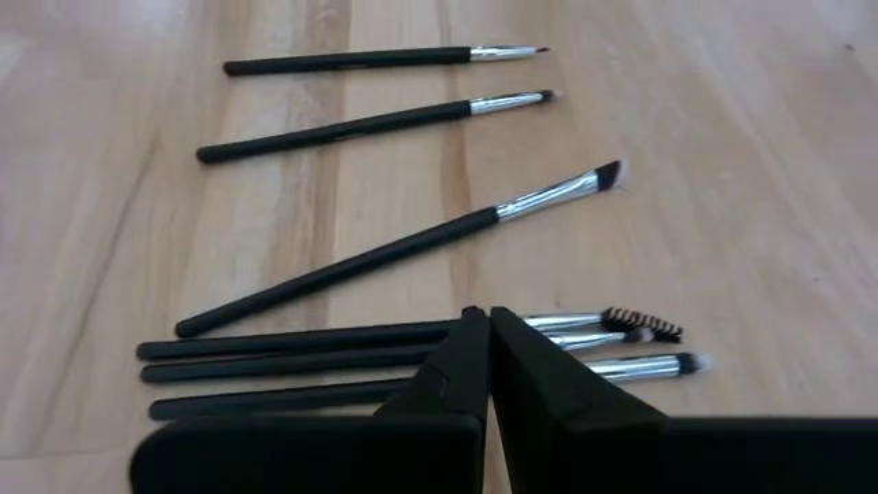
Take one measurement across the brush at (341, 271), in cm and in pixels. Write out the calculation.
True size ≈ 15.6 cm
Edge pixels: (175, 331), (624, 171)
Size in the image = √((624 - 175)² + (331 - 171)²) = 477 px
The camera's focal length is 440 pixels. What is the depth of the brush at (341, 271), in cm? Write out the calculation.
Distance = focal length · true size / size in the image = 440 · 15.6 / 477 = 14.4 cm
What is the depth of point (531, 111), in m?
0.178
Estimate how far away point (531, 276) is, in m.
0.139
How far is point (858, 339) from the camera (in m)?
0.131
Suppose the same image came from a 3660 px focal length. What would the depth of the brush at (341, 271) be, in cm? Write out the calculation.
Distance = focal length · true size / size in the image = 3660 · 15.6 / 477 = 119.7 cm
